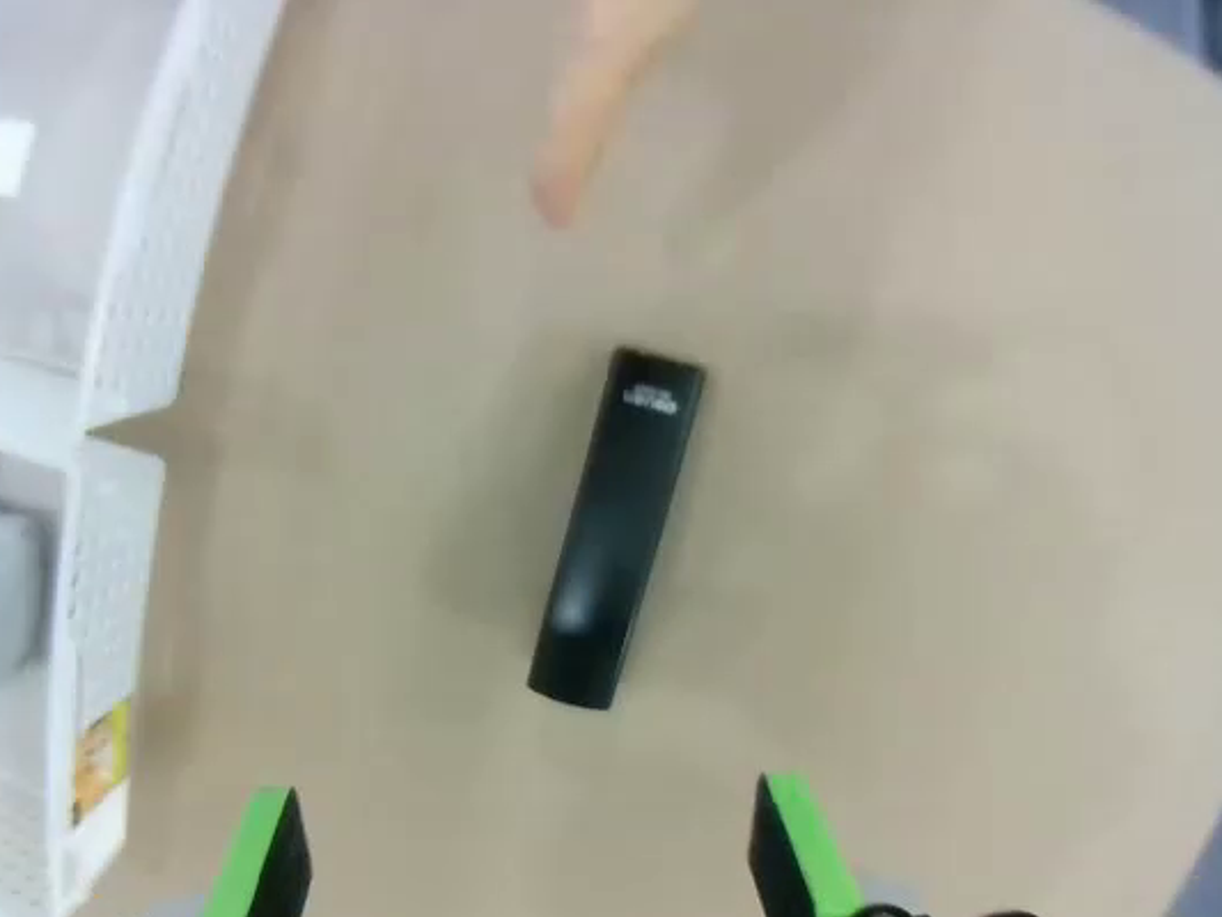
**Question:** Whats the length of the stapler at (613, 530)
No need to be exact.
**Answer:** 4 inches

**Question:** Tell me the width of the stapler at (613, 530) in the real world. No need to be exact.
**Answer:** 1 inch

